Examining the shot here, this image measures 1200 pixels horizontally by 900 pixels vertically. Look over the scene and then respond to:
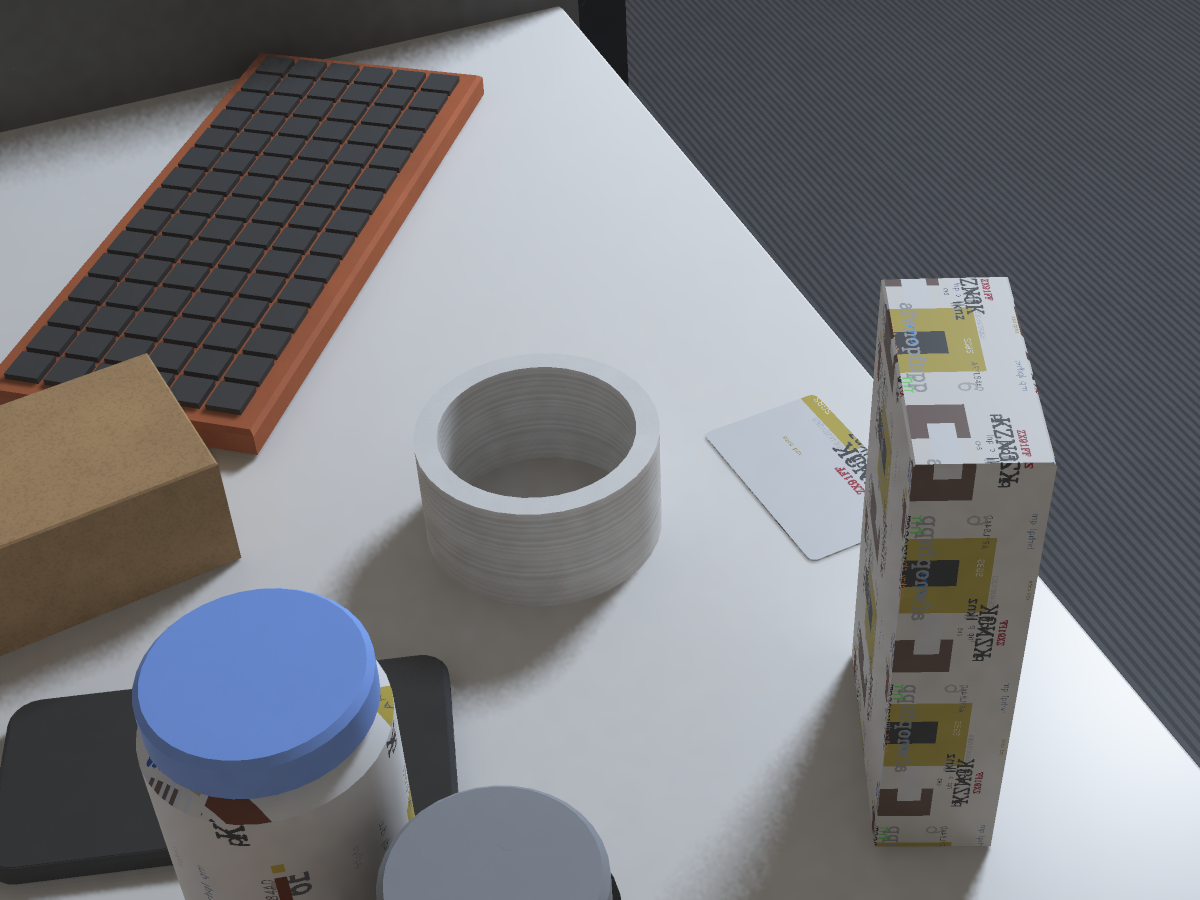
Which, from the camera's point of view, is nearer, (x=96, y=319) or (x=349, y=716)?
(x=349, y=716)

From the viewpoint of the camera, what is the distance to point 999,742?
0.539 meters

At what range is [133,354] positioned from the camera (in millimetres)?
764

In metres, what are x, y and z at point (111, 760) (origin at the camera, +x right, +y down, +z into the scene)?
(-0.168, 0.107, 0.607)

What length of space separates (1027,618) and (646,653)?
17.8 cm

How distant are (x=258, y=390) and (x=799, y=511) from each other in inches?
9.25

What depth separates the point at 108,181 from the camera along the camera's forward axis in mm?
902

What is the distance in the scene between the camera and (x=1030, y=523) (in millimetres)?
478

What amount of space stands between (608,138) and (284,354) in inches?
9.37

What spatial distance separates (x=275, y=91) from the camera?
0.930 meters

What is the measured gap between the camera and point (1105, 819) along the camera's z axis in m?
0.581

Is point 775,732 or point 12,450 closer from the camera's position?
point 775,732

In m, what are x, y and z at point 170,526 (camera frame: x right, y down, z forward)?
(-0.162, 0.029, 0.662)

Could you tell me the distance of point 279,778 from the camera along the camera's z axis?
445mm

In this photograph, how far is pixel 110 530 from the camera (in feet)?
2.128

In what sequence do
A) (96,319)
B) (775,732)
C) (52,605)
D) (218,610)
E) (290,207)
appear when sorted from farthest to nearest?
1. (290,207)
2. (96,319)
3. (52,605)
4. (775,732)
5. (218,610)

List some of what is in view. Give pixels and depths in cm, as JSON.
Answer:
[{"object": "card", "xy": [801, 472], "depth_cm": 71.3}, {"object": "jar", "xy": [271, 749], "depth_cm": 44.3}]

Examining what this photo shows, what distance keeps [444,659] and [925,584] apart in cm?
21.6
